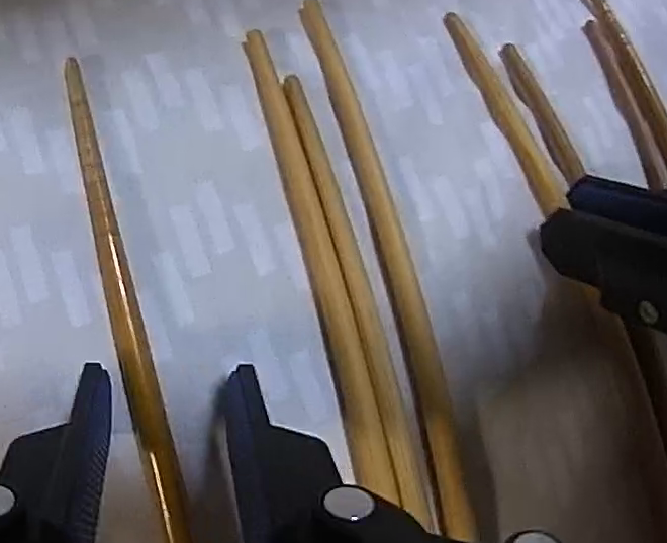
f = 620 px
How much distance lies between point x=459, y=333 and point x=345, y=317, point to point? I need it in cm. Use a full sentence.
Taking depth into account, point x=459, y=333 and point x=345, y=317 are 3.1 centimeters apart.
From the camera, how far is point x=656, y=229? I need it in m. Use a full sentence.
The distance between the lens and point x=656, y=229 is 0.137 meters.
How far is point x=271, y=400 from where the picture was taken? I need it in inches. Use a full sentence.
The camera is separated from point x=271, y=400 by 5.3 inches.
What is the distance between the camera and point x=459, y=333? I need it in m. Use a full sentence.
The camera sees point x=459, y=333 at a depth of 0.150 meters.
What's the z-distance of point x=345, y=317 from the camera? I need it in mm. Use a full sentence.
The depth of point x=345, y=317 is 139 millimeters.
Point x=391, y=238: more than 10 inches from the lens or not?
no
